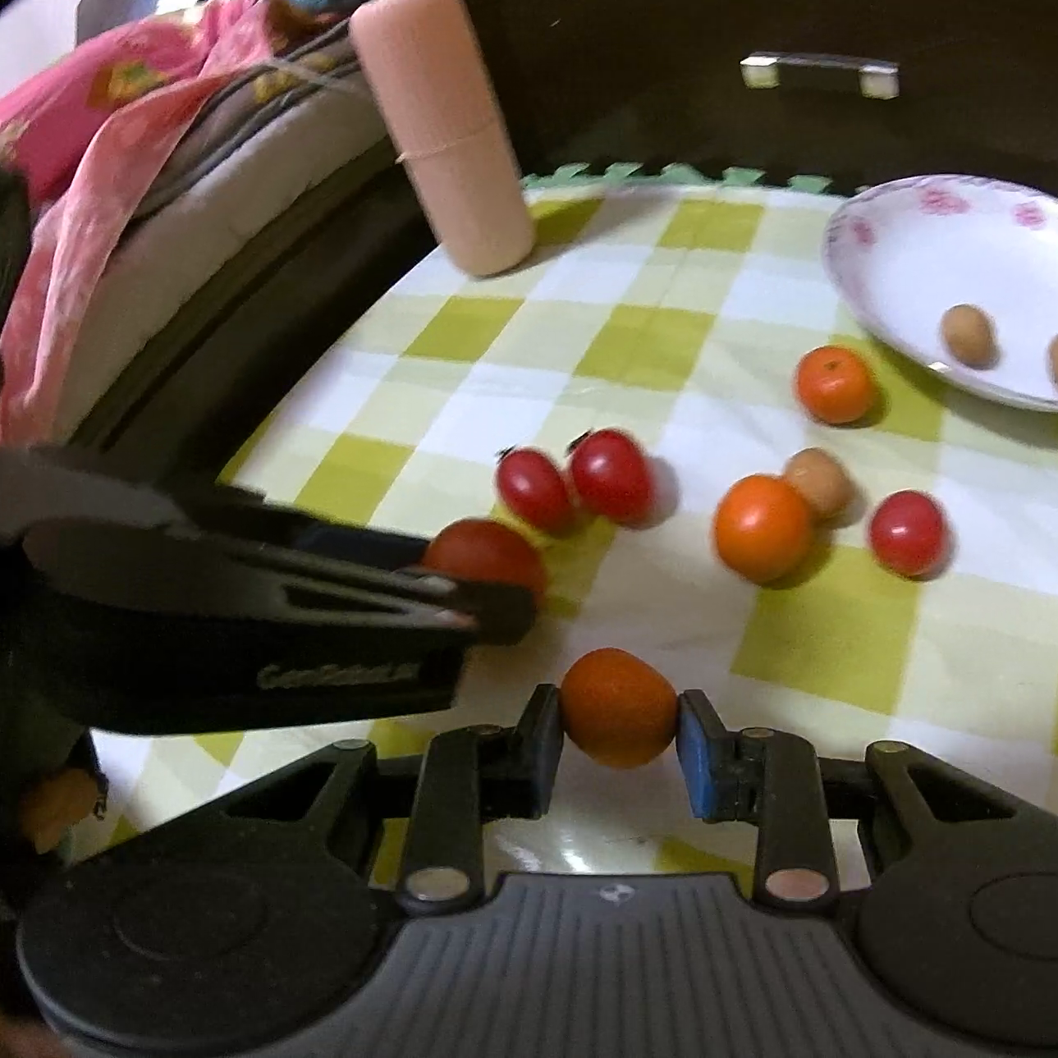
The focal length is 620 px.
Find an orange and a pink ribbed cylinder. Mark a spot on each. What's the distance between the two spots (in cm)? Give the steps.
Orange: at (617, 707), depth ~ 13.4 cm
Pink ribbed cylinder: at (462, 125), depth ~ 25.7 cm
Gap across the image ~ 27.5 cm
Depth gap = 25.7 - 13.4 = 12.3 cm
Straight-line distance = sqrt(gap across the image**2 + depth gap**2) = sqrt(27.5**2 + 12.3**2) = 30.1 cm
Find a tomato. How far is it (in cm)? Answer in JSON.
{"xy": [909, 529], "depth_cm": 18.4}
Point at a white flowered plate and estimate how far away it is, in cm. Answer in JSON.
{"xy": [913, 248], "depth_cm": 26.5}
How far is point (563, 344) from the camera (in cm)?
29.6
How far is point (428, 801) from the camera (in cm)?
7.3
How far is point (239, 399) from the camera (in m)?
0.32
